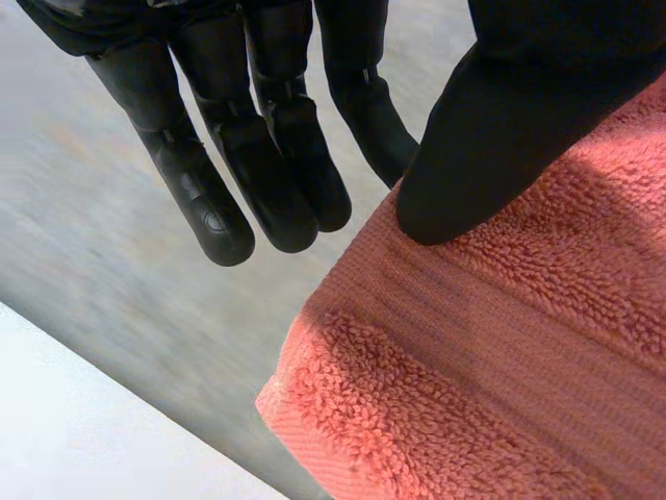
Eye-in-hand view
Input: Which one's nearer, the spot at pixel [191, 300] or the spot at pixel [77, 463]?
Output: The spot at pixel [77, 463]
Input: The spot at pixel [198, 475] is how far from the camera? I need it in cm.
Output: Roughly 52.0cm
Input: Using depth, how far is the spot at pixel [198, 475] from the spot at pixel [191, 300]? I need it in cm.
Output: Roughly 22.6cm
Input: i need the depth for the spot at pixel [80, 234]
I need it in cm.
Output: Roughly 54.6cm
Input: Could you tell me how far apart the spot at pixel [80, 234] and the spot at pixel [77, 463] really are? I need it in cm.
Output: Roughly 28.1cm
